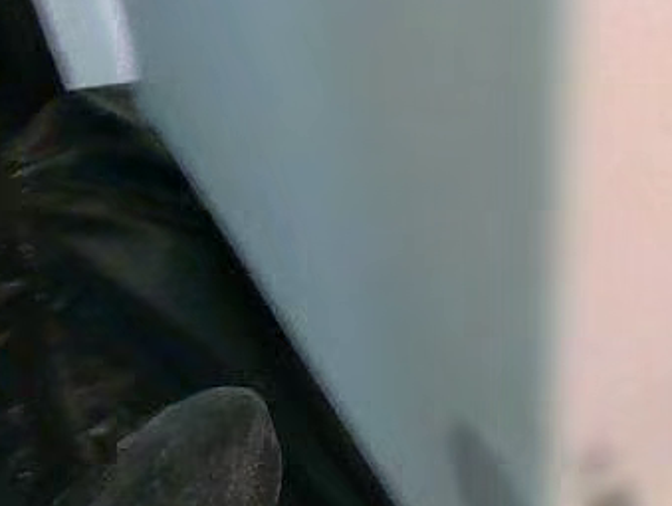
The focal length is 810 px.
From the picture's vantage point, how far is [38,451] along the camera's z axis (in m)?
0.298

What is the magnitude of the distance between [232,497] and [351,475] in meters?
0.176

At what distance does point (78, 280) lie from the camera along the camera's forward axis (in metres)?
0.401

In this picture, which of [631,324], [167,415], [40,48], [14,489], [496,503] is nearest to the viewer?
[167,415]

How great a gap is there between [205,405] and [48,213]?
16.07 inches

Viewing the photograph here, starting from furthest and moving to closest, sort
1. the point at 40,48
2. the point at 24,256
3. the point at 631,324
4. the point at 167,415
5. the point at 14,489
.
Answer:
1. the point at 40,48
2. the point at 24,256
3. the point at 14,489
4. the point at 631,324
5. the point at 167,415

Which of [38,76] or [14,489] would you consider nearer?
[14,489]

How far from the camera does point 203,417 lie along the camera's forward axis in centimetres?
9.1

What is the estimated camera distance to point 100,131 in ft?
1.796

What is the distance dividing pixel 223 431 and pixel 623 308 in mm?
63

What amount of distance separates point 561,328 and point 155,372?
0.236 m

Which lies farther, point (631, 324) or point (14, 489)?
point (14, 489)

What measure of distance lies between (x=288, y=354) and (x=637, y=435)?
7.82 inches

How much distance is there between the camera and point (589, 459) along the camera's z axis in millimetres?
132

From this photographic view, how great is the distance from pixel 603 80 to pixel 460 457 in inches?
3.92

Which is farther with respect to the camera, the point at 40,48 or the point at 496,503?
the point at 40,48

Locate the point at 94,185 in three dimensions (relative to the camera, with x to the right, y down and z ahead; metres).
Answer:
(-0.138, -0.038, 0.492)

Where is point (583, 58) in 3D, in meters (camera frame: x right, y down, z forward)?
(0.031, -0.024, 0.098)

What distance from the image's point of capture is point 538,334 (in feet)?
0.402

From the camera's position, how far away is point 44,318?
1.243 ft

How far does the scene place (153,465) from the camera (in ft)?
0.261

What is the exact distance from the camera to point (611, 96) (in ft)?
0.333

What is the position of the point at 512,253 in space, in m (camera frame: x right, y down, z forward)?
(0.028, 0.000, 0.125)
